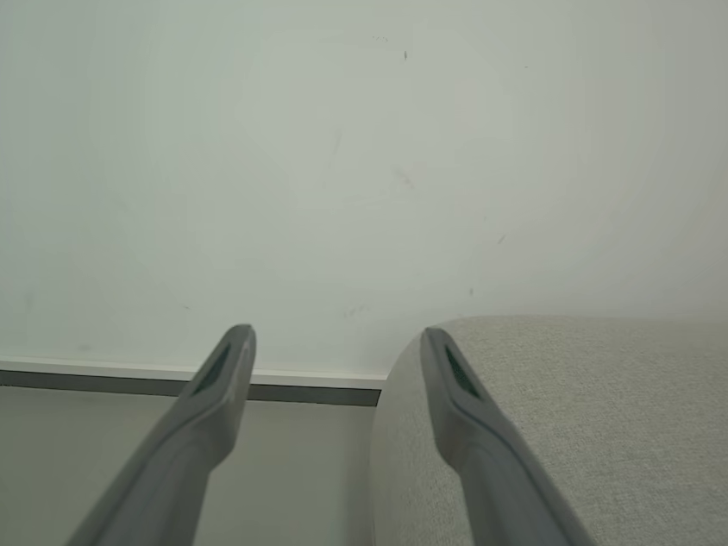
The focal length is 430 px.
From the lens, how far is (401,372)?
459mm

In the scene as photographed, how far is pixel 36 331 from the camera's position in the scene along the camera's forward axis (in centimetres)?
72.8

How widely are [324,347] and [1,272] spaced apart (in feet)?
1.876

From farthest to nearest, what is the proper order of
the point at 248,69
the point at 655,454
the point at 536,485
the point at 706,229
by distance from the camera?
1. the point at 706,229
2. the point at 248,69
3. the point at 655,454
4. the point at 536,485

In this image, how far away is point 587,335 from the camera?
1.354ft

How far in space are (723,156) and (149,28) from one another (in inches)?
32.47

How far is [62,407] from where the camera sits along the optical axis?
0.735m

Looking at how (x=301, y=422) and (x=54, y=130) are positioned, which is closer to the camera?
(x=54, y=130)

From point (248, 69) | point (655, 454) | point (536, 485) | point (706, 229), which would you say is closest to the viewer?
point (536, 485)

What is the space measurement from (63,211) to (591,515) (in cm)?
77.1

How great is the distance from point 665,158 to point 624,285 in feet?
0.681

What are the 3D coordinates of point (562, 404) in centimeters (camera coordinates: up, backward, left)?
(-10.2, -32.4, -15.4)

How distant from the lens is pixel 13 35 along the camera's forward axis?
0.551m

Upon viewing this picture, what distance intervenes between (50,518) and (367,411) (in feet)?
1.747

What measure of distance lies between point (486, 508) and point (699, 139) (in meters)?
0.763

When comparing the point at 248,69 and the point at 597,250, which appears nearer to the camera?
the point at 248,69

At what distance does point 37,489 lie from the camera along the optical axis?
1.896 feet

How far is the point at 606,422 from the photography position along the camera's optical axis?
30.3 centimetres

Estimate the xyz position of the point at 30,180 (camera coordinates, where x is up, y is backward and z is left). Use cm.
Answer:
(14.3, -62.5, 51.2)

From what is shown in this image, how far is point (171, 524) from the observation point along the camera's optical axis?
0.062m

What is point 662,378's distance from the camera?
343mm

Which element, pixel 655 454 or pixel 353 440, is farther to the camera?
pixel 353 440

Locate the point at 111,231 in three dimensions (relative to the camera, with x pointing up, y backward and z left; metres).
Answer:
(0.067, -0.662, 0.406)
